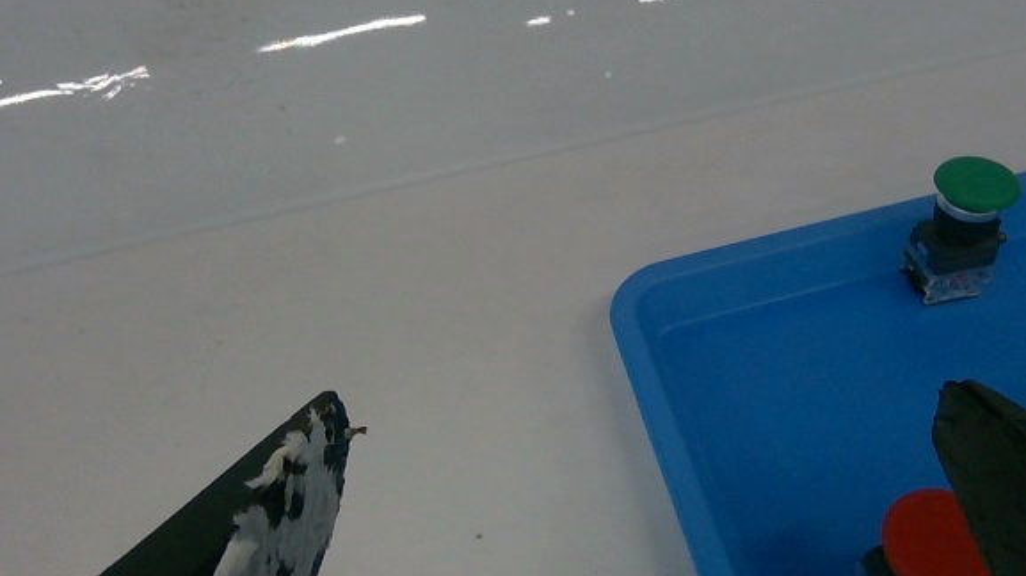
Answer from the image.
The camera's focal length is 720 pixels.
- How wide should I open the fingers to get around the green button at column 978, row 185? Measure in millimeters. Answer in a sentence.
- My estimate is 38 millimetres.
